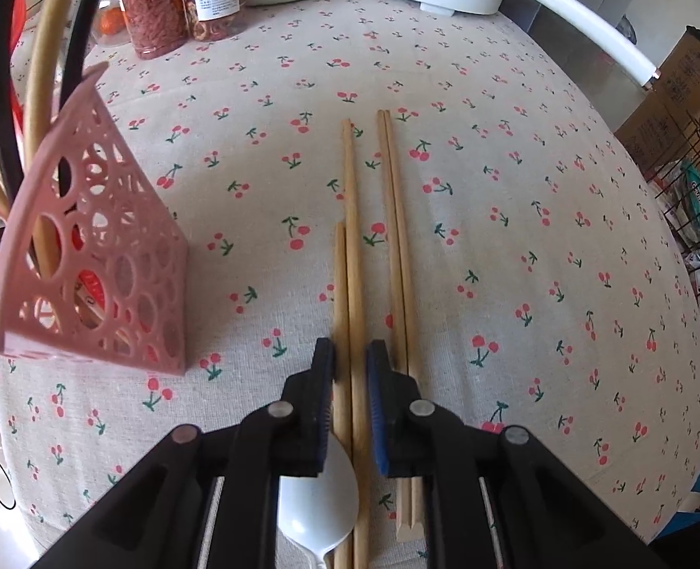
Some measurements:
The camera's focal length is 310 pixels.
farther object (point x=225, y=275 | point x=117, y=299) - point x=225, y=275
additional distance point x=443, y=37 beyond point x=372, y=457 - 0.118 m
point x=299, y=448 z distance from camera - 0.069 m
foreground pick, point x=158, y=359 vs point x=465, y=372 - point x=158, y=359
